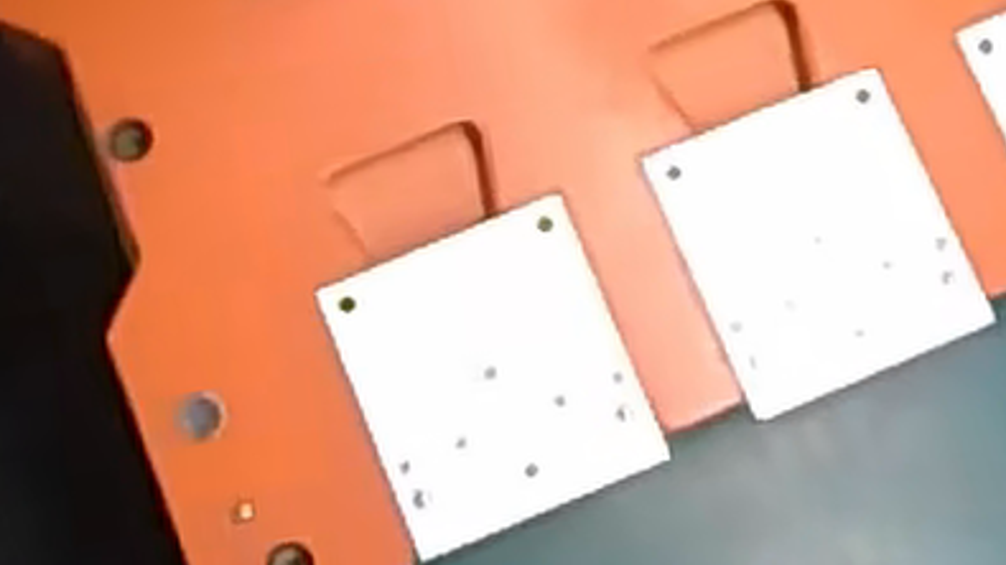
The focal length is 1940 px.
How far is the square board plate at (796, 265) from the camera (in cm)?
32.9
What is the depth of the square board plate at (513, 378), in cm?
32.1
